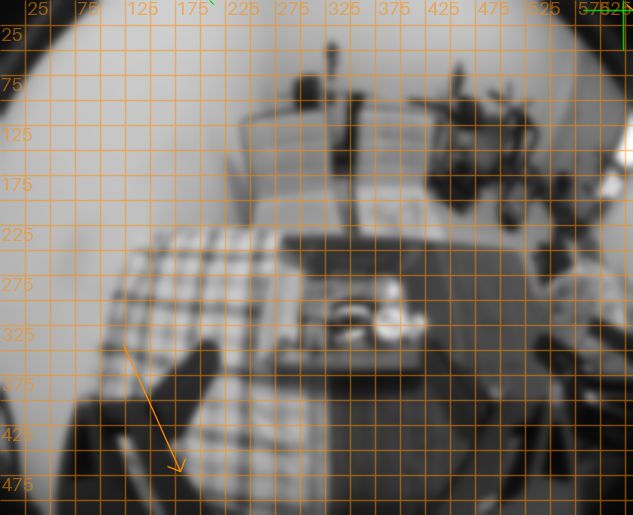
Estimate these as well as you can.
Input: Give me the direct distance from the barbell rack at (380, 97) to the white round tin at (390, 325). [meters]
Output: Approx. 1.811 m.
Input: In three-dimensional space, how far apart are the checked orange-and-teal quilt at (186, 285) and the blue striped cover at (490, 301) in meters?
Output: Approx. 0.779 m.
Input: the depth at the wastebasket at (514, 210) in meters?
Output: Approx. 1.397 m.
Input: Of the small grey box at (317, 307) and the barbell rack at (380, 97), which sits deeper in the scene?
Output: The barbell rack.
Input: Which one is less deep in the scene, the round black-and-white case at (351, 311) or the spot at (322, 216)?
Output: The round black-and-white case at (351, 311).
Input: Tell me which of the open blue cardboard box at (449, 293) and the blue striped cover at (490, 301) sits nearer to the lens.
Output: The open blue cardboard box.
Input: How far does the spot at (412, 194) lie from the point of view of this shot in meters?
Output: Approx. 1.148 m.
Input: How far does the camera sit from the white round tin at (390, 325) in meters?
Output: Approx. 0.450 m.
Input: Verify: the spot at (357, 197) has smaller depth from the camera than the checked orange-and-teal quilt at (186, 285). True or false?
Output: False.
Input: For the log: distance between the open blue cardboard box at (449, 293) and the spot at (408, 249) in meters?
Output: Approx. 0.131 m.
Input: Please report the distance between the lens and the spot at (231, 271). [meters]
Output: Approx. 0.577 m.
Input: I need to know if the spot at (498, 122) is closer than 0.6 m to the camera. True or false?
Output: False.
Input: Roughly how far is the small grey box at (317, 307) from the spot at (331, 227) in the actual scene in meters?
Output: Approx. 0.616 m.
